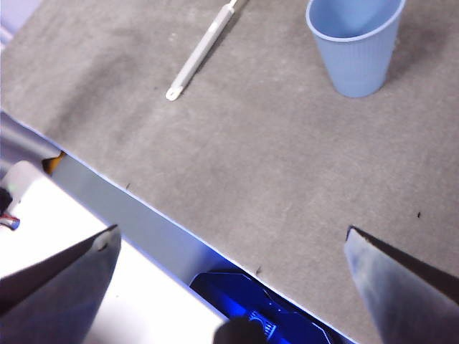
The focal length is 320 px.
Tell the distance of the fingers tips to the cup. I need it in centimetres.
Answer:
~23.2 cm
